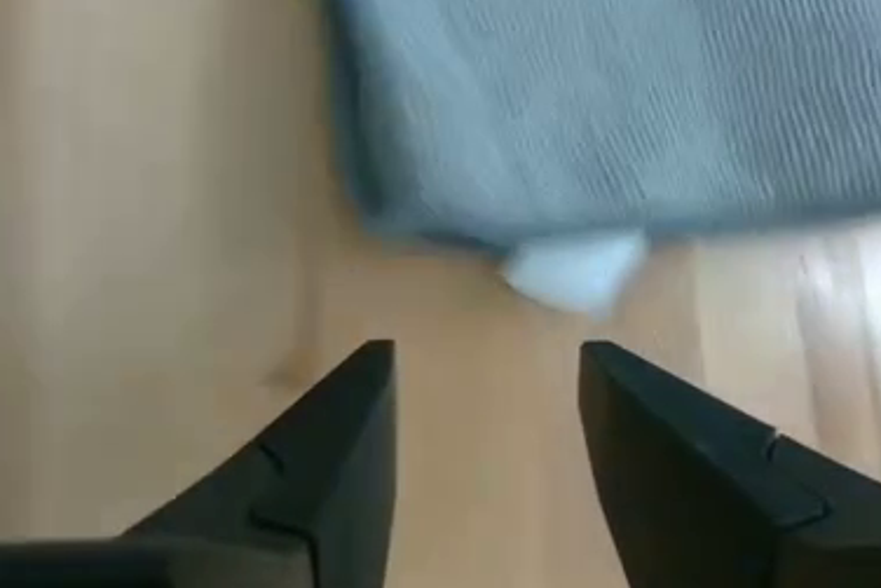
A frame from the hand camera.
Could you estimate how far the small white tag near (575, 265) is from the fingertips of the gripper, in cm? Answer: I'd put it at 5.3 centimeters.
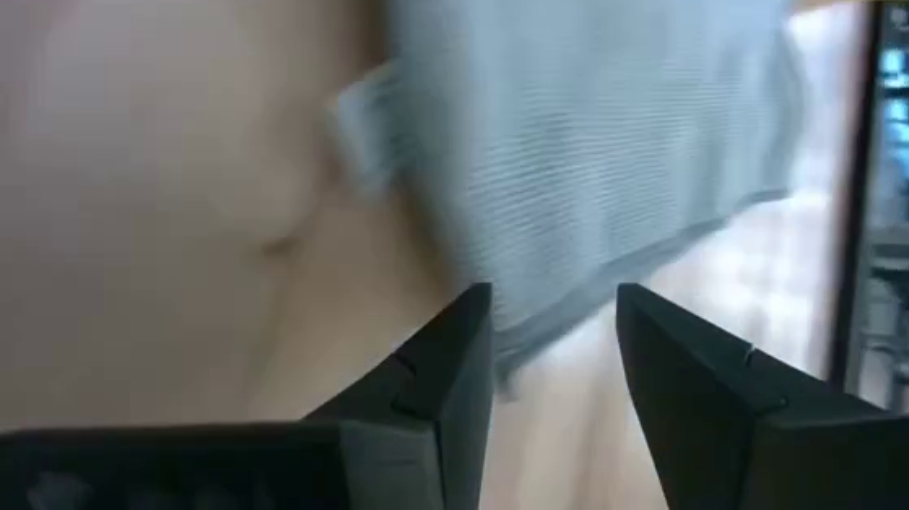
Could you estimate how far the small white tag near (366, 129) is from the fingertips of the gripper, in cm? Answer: I'd put it at 5.6 centimeters.
